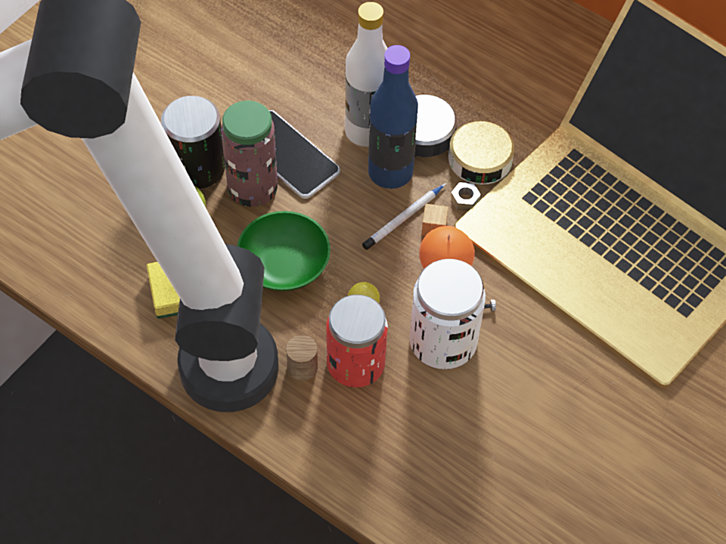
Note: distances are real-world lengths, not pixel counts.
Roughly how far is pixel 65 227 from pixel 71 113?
61.6cm

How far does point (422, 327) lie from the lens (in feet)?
5.357

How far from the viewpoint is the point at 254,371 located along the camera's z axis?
5.422 feet

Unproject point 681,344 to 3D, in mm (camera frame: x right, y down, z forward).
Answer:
(389, 88, 1709)

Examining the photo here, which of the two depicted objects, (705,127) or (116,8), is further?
(705,127)

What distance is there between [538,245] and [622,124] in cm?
20.4

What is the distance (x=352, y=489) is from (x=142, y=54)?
71.5 cm

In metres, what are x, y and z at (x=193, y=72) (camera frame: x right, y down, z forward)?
(-0.235, -0.276, 1.938)

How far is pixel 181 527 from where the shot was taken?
2.372 m

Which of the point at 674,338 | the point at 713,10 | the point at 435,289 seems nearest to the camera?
the point at 435,289

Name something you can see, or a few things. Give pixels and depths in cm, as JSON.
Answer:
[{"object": "cylinder", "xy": [302, 357], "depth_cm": 165.0}, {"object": "phone", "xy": [300, 160], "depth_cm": 185.1}]

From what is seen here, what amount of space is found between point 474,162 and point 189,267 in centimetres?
52.1

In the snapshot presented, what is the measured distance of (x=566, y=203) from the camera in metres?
1.816

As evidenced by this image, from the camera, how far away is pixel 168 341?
1.712m

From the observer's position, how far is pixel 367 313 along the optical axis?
1.610 meters

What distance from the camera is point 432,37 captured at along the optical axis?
1.980 meters

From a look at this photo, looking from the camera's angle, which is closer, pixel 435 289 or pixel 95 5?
pixel 95 5

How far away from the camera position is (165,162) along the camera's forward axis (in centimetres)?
131.7
